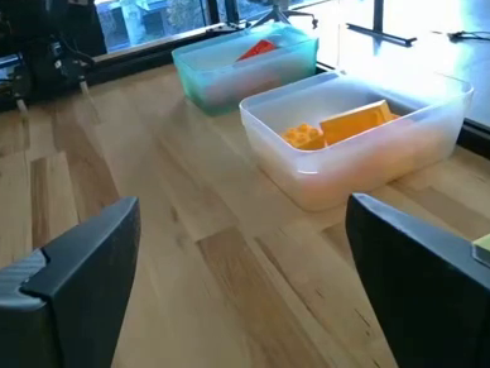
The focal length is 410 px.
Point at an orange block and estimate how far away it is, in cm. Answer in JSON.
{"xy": [303, 135], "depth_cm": 42.1}
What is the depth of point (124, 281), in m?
0.093
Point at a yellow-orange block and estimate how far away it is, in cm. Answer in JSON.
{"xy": [354, 122], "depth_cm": 40.2}
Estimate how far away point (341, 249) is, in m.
0.312
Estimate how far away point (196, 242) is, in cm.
34.5
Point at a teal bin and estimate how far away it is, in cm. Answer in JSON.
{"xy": [221, 79], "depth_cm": 52.4}
